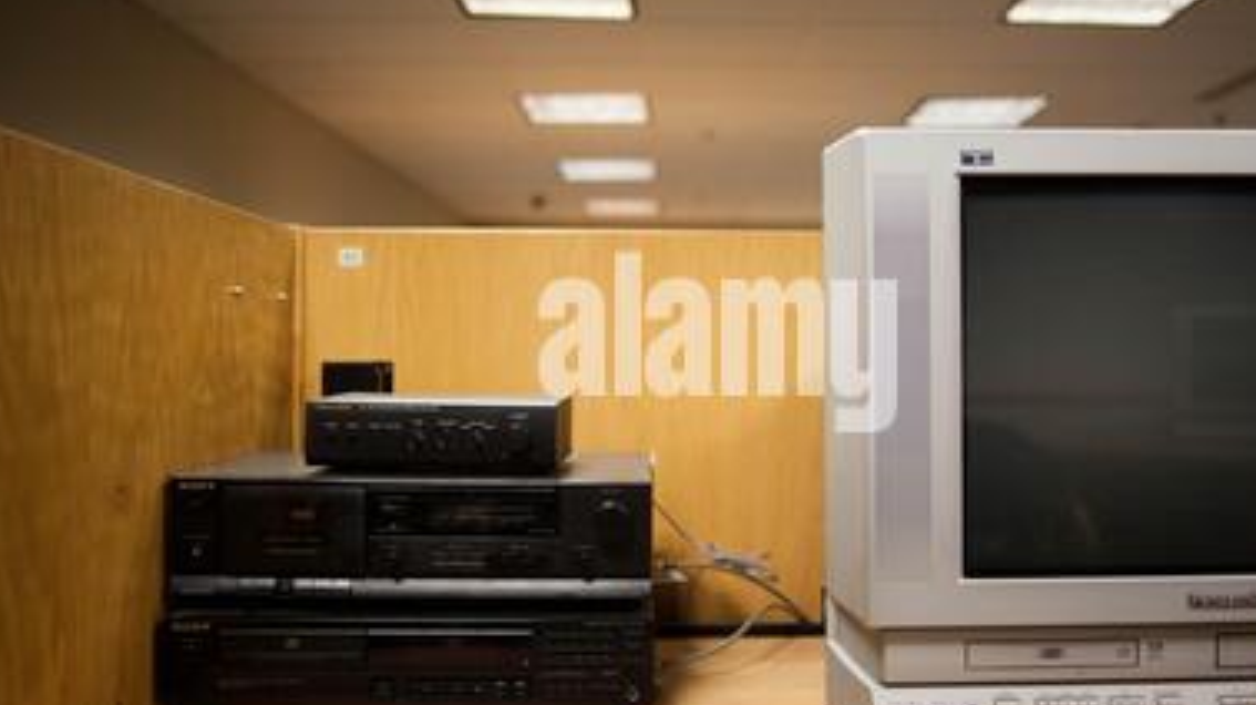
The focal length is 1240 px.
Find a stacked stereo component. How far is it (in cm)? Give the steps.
Position in the image: (417, 570)
Edges: (171, 583), (649, 557)
Size in pixels = sqrt((649 - 171)**2 + (583 - 557)**2) = 479 px
Real size ~ 42.7 cm
Distance from the camera = focal length * real size / size in pixels = 1240 * 42.7 / 479 = 110.5 cm
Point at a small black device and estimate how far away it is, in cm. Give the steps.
Position in the image: (410, 656)
Edges: (157, 663), (649, 656)
Size in pixels = sqrt((649 - 157)**2 + (663 - 656)**2) = 492 px
Real size ~ 43.3 cm
Distance from the camera = focal length * real size / size in pixels = 1240 * 43.3 / 492 = 109.1 cm
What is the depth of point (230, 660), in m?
1.09
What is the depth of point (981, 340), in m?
1.02
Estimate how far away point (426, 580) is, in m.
1.10
